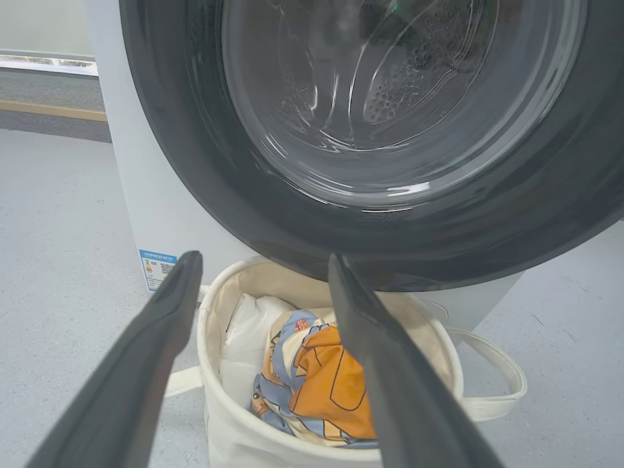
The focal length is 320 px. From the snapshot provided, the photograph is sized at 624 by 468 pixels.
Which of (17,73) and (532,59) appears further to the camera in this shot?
(17,73)

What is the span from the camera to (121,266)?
0.657 m

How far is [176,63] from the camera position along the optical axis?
0.992 feet

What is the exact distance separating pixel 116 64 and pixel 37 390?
492mm

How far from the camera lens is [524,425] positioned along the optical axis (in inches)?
22.01

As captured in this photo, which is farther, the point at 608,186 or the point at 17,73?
the point at 17,73

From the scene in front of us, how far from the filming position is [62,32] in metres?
1.024

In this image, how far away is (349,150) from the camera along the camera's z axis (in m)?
0.412

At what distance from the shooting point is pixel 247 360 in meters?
0.451

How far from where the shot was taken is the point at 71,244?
2.235ft

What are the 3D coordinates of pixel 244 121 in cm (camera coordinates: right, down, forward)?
(-8.1, -13.4, 37.0)

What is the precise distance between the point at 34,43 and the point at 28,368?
4.125 feet

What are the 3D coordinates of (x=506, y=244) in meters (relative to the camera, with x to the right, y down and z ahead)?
(0.215, 0.011, 0.382)

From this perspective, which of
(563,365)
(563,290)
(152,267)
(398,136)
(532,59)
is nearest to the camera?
(532,59)

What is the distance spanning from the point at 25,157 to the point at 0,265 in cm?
53.8

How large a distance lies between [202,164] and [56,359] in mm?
432

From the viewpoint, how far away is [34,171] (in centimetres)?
88.2

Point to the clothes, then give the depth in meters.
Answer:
(324, 383), 0.306 meters
